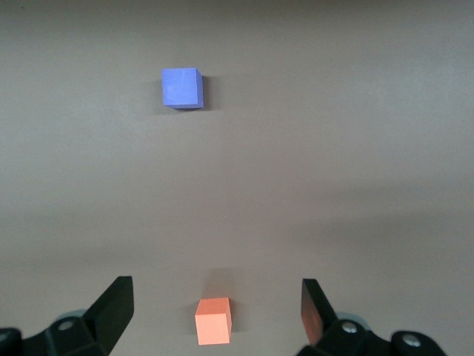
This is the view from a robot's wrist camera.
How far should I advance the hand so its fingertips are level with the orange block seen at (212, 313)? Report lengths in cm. 36.0
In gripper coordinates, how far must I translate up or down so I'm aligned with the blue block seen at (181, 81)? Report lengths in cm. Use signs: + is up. 18.5
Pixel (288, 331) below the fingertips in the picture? yes
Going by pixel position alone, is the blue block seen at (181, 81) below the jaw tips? no
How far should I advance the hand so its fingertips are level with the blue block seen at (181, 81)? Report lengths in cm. 34.2
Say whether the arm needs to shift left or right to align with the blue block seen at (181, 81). left
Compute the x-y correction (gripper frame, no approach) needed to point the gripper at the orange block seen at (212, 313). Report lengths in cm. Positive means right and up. (-3.6, -24.1)
